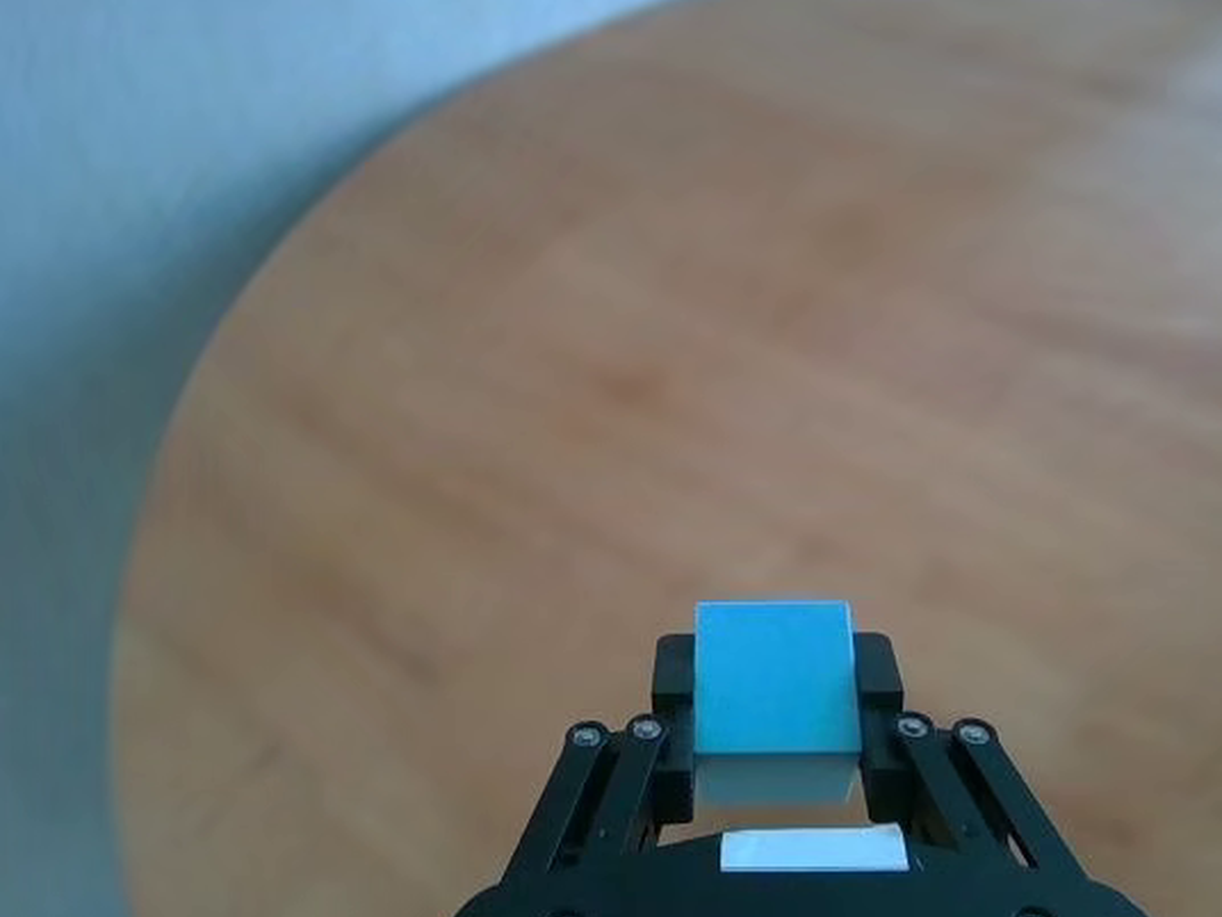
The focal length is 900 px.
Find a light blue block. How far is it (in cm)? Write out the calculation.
Pixel: (778, 726)
Edge pixels: (777, 603), (777, 801)
Apparent size = 801 - 603 = 198 px
Real size ~ 3.5 cm
Depth = focal length * real size / apparent size = 900 * 3.5 / 198 = 15.9 cm
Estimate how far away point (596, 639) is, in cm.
22.4
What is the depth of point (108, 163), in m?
0.340
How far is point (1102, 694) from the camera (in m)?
0.209
